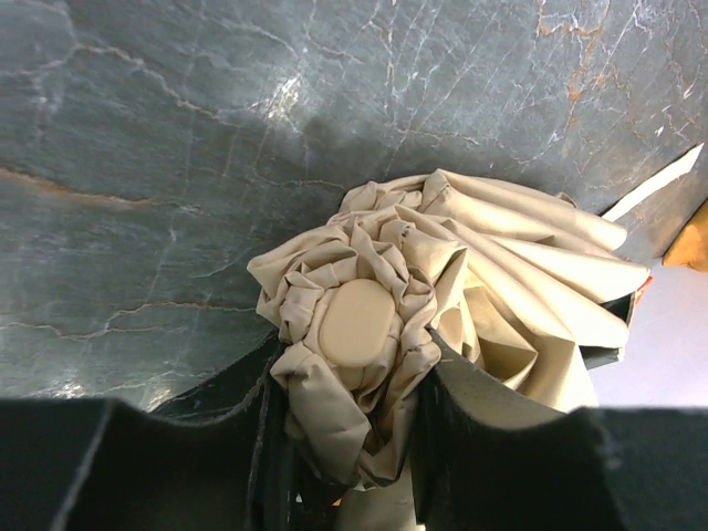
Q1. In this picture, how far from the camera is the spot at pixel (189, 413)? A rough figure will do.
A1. roughly 7 cm

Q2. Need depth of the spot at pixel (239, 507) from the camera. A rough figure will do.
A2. roughly 7 cm

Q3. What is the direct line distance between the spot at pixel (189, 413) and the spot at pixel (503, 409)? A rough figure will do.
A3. roughly 5 cm

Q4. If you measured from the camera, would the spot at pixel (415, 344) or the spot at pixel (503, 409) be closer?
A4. the spot at pixel (503, 409)

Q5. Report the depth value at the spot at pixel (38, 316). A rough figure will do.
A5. roughly 10 cm

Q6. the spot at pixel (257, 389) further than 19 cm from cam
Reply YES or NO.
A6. NO

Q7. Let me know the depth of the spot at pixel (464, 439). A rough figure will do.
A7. roughly 6 cm

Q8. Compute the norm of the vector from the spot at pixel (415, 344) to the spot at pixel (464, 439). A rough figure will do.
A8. roughly 4 cm

